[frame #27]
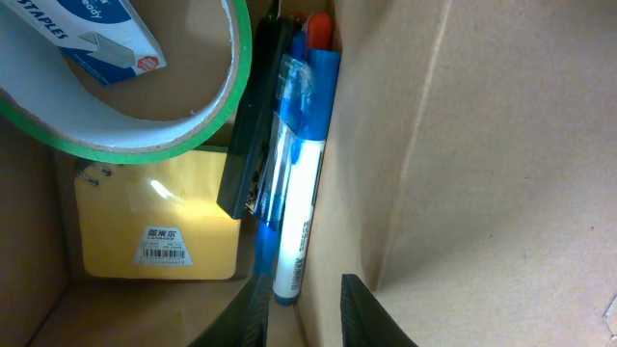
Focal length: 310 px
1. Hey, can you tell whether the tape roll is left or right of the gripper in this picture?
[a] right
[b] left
[b] left
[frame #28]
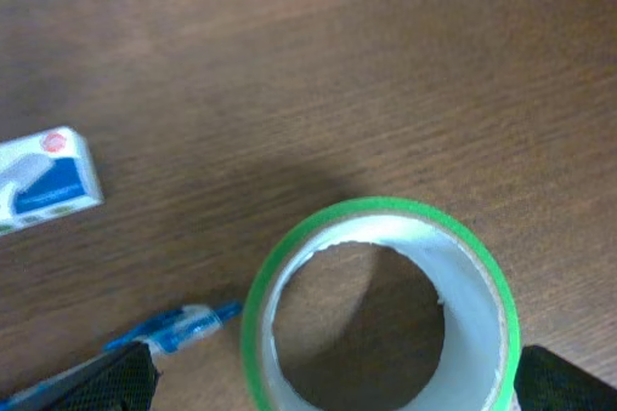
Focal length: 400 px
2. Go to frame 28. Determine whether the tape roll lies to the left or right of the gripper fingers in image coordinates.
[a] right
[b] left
[a] right
